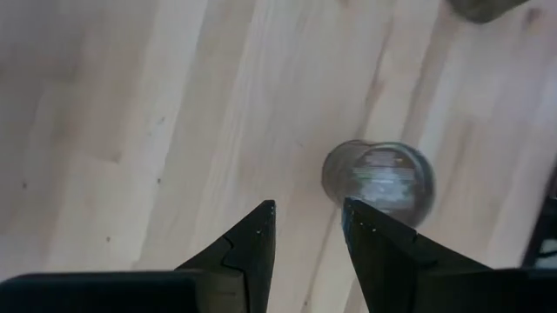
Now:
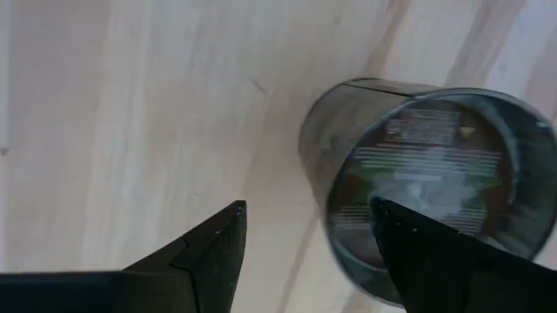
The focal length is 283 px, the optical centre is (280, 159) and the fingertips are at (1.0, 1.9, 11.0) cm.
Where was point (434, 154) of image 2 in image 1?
[387, 170]
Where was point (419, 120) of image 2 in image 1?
[379, 156]
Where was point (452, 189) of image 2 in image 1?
[398, 187]
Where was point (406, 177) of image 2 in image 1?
[377, 181]
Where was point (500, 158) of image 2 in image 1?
[414, 172]
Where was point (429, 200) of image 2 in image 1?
[388, 192]
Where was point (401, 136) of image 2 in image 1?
[372, 163]
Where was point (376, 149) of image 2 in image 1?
[362, 168]
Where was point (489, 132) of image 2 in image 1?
[408, 159]
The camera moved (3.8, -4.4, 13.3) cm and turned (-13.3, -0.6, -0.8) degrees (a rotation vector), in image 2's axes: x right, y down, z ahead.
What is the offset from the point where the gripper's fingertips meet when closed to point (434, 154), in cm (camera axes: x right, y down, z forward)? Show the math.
Same point in image 1: (387, 170)
Lens distortion: small
With the camera's turn undone = (387, 170) rotated by (13.3, 0.6, 0.8) degrees = (393, 105)
Shift in y = 105 - 154 = -49 px
Pixels from centre = 105 - 159 = -54 px
Depth = (focal length * move down - pixels from centre * move ahead) / shift = (283 * (-4.4) - (-54) * 13.3) / (-49) = (-1245.2 - (-718.2)) / (-49) = -527 / (-49) = 10.8 cm
Right of the camera = (x - centre x) * depth / focal length = (434 - 280) * 10.8 / 283 = 5.9 cm
Down from the camera = (y - centre y) * depth / focal length = (154 - 159) * 10.8 / 283 = -0.2 cm
Offset = (right, down, depth) - fingertips = (5.9, -0.2, 10.8) - (1.0, 1.9, 11.0) = (4.9, -2.1, -0.2) cm
If I closed now, would that point be between the fingertips? no
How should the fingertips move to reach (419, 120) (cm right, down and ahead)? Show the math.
Same point in image 1: (379, 156)
Lens distortion: small
With the camera's turn undone = (379, 156) rotated by (13.3, 0.6, 0.8) degrees = (386, 90)
Shift in x = 386 - 419 = -33 px
Pixels from centre = 386 - 280 = 106 px
Depth = (focal length * move right - pixels from centre * move ahead) / shift = (283 * 3.8 - 106 * 13.3) / (-33) = (1075.4 - 1409.8) / (-33) = -334.4 / (-33) = 10.1 cm
Right of the camera = (x - centre x) * depth / focal length = (419 - 280) * 10.1 / 283 = 5.0 cm
Down from the camera = (y - centre y) * depth / focal length = (120 - 159) * 10.1 / 283 = -1.4 cm
Offset = (right, down, depth) - fingertips = (5.0, -1.4, 10.1) - (1.0, 1.9, 11.0) = (4.0, -3.3, -0.9) cm
If I closed now, would that point be between the fingertips? no
